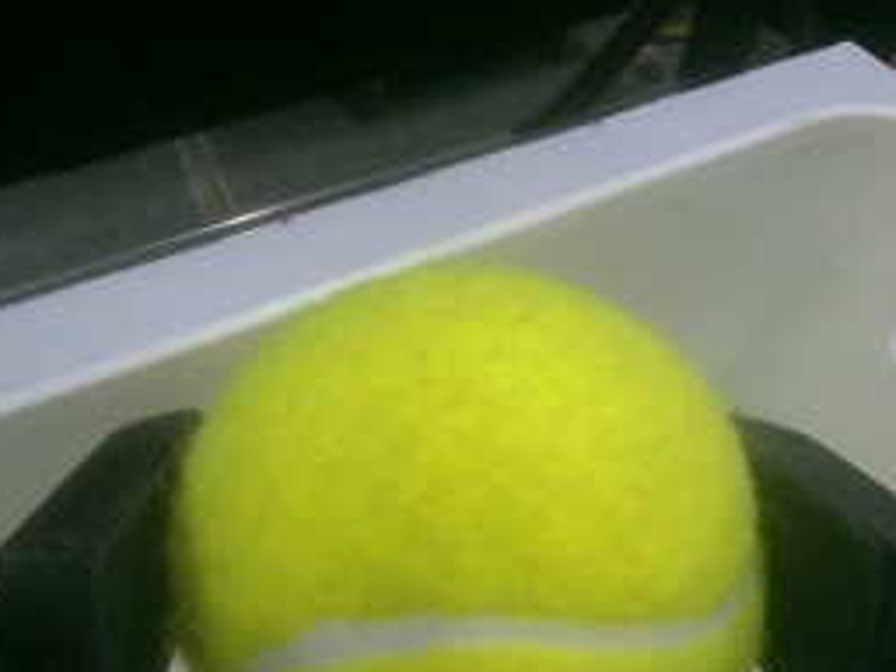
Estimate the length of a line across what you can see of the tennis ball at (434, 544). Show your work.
Actual size: about 5.9 cm
Endpoints: (176, 544), (754, 544)
Size in the image = 754 - 176 = 578 px
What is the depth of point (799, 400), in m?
0.174
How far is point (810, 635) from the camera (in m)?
0.077
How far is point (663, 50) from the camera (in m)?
1.437
